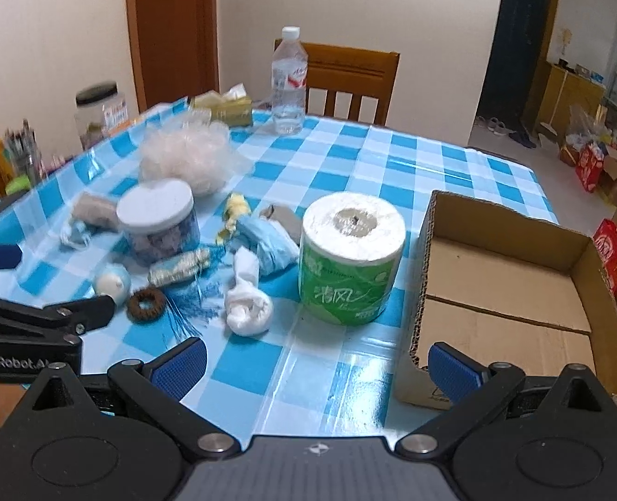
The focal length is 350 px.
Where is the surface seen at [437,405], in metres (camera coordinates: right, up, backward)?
(0.113, -0.135, -0.265)

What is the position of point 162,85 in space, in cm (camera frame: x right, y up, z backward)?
(-99.2, 112.0, -199.2)

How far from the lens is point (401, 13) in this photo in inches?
64.03

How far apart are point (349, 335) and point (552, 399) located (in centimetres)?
27.5

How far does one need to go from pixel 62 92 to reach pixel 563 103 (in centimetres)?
401.8

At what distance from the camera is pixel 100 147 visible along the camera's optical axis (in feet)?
1.827

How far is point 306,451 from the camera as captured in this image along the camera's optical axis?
5.8 cm

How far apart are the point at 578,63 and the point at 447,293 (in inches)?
160.07

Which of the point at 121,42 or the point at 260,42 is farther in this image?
the point at 260,42

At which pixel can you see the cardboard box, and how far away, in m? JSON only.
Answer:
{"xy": [511, 284], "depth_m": 0.373}

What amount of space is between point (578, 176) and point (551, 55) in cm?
144.3

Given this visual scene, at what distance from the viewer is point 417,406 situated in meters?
0.279

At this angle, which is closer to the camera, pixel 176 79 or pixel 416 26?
pixel 416 26

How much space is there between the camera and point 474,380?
0.099m

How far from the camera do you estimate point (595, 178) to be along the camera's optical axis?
2.147 metres

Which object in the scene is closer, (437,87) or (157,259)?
(157,259)

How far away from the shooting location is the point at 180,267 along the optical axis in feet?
1.189

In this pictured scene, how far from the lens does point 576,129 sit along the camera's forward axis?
261.3 centimetres
